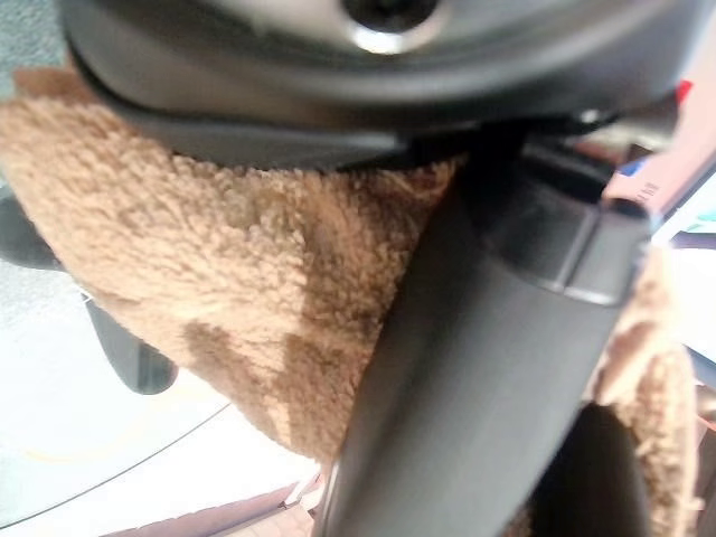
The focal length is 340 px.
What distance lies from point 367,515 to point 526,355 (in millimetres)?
45

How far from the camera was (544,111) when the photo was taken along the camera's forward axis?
0.048m

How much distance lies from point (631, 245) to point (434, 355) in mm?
32

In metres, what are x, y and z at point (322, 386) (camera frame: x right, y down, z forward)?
(-0.013, 0.026, 0.084)

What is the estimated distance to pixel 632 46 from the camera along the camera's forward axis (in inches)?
1.59

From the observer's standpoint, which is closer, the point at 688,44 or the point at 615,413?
the point at 688,44

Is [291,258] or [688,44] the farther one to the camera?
[291,258]

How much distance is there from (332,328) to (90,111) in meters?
0.068

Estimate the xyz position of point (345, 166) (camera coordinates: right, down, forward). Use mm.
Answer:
(-6, -21, 63)

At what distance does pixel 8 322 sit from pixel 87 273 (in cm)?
62.2

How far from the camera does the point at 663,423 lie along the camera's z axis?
7.0 centimetres

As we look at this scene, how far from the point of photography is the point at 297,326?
0.078m

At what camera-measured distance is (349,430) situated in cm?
6.9

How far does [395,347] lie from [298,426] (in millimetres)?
48

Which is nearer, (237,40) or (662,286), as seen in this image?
(237,40)

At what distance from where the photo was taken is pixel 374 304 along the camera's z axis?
7.2 centimetres

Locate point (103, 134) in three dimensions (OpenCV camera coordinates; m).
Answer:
(-0.056, -0.030, 0.069)

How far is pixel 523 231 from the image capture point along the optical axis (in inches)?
1.89

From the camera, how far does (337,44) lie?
0.041m

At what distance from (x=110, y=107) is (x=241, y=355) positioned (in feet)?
0.193

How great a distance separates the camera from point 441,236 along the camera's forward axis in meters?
0.056
